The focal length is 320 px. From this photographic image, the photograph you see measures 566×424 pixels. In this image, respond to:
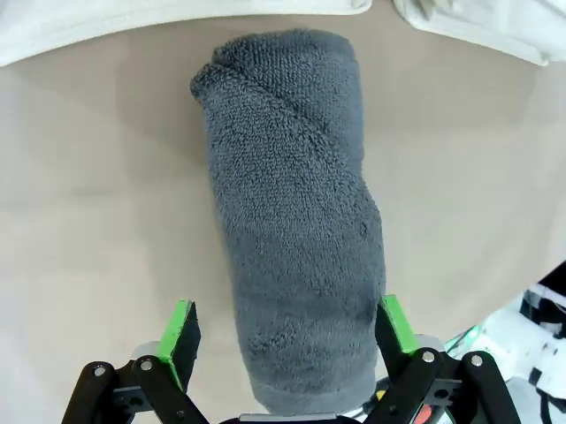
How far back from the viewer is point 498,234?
304mm

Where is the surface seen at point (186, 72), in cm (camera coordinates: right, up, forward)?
(-5.7, 8.6, 17.2)

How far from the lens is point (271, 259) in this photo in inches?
5.56

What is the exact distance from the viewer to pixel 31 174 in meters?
0.151

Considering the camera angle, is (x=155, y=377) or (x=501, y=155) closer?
(x=155, y=377)

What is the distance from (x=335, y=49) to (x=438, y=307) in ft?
0.874

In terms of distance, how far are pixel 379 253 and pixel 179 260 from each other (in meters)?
0.121

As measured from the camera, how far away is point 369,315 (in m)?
0.151

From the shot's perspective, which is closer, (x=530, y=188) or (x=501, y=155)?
(x=501, y=155)

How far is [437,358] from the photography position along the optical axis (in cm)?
8.9

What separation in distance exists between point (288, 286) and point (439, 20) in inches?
9.56

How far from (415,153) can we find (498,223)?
0.158m

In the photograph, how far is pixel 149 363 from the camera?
9.9 cm

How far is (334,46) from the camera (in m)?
0.132

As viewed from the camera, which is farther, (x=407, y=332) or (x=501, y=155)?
(x=501, y=155)

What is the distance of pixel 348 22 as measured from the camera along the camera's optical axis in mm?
197

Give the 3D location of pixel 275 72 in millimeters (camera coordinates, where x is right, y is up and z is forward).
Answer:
(-3, 59, 123)
